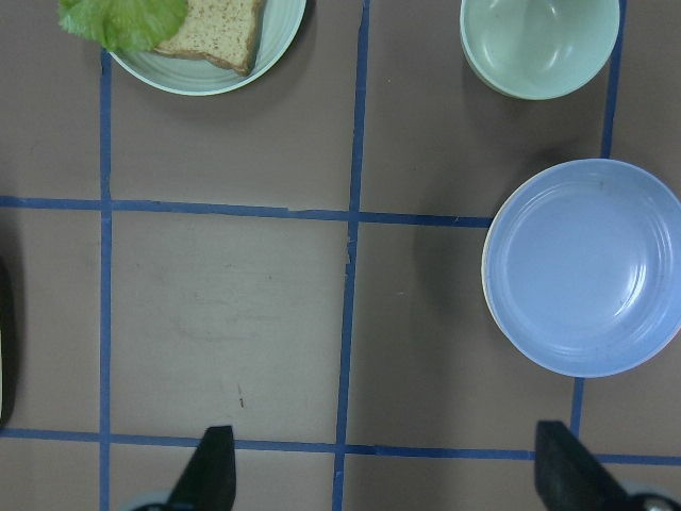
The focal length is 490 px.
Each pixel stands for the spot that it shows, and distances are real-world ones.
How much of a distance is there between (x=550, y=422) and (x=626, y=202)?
406mm

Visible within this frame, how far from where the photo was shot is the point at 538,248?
48.5cm

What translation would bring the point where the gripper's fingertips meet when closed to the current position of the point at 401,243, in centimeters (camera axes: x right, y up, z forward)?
(4.6, 7.2, 33.3)

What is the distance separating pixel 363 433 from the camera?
0.513 meters

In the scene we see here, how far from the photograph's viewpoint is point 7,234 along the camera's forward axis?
0.489 metres

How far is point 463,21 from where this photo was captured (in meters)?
0.421

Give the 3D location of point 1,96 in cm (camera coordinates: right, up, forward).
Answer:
(-33.0, 15.6, 47.4)

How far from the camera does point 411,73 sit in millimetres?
476

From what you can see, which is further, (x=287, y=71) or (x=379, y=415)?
(x=379, y=415)

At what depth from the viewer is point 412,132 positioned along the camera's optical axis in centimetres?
48.2

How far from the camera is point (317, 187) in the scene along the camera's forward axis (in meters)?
0.486

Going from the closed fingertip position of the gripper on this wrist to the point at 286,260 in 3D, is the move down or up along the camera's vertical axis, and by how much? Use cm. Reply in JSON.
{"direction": "up", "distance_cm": 5.5}

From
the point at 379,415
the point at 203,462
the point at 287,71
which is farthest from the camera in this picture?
the point at 379,415

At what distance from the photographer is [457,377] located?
1.665 ft

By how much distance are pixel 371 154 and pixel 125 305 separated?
0.948 ft

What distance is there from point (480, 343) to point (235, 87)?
0.344 m

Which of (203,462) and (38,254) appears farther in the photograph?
(38,254)

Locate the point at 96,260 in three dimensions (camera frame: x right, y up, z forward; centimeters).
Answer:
(-24.6, -0.3, 49.2)

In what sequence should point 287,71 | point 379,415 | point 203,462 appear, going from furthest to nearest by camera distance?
point 379,415 → point 287,71 → point 203,462

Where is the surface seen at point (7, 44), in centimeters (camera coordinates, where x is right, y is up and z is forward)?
(-32.1, 20.4, 46.9)

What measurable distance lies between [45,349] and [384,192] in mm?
379

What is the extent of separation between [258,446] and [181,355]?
12.4 centimetres

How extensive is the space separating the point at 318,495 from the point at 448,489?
13.7cm

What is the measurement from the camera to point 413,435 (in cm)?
51.4

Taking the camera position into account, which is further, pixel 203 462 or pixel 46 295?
pixel 46 295

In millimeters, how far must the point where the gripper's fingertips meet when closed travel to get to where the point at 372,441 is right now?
379

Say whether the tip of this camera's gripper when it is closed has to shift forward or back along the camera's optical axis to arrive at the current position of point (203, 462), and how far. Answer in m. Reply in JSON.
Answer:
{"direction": "back", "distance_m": 0.036}
